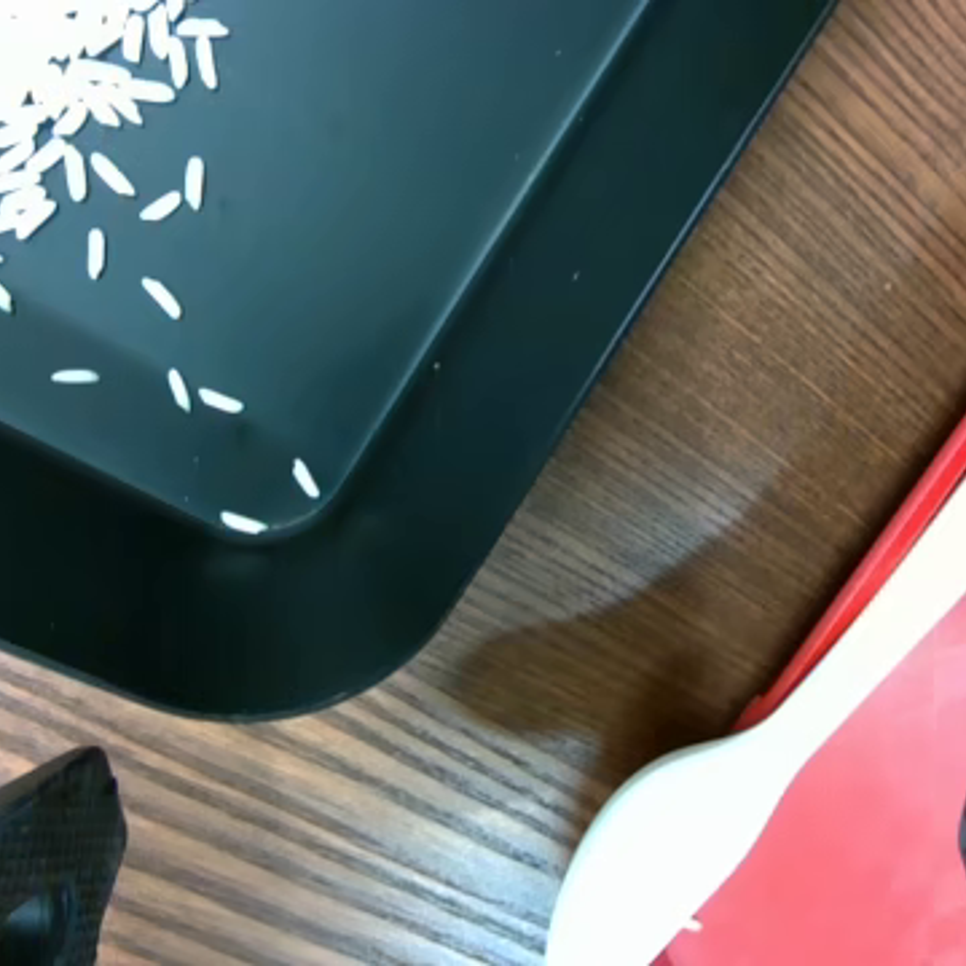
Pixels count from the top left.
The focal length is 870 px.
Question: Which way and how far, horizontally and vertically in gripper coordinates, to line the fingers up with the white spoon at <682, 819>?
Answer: 2.3 cm right, 4.4 cm down.

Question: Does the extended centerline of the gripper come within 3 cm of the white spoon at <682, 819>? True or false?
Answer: False.

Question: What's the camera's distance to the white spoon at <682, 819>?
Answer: 14.8 cm.

